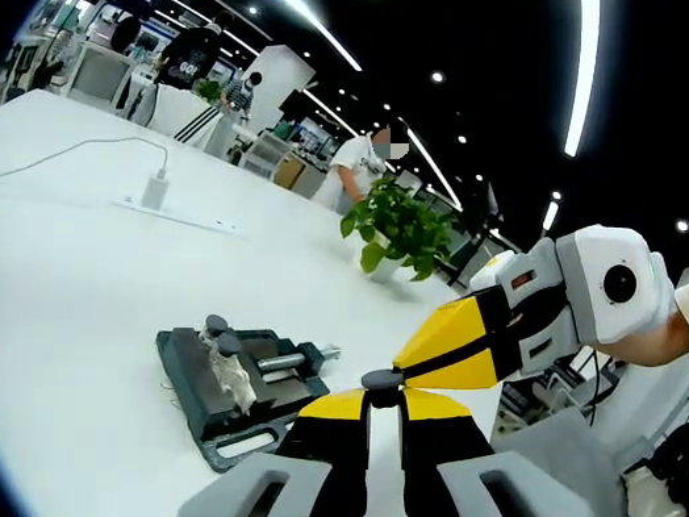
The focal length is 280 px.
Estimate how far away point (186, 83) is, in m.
1.354
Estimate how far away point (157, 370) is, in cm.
16.3
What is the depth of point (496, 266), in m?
0.145
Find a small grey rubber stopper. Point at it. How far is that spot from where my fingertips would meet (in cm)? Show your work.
Where the fingertips would meet: at (386, 401), depth: about 11.6 cm
Small grey rubber stopper: at (379, 379), depth: about 11.6 cm
Ahead = object depth - fingertip depth = 11.6 - 11.6 = 0.0 cm
Right of the fingertips: about -0.3 cm
Down from the fingertips: about -1.1 cm
Distance = sqrt(ahead^2 + right^2 + down^2) = sqrt(0.0^2 + (-0.3)^2 + (-1.1)^2) = 1.1 cm
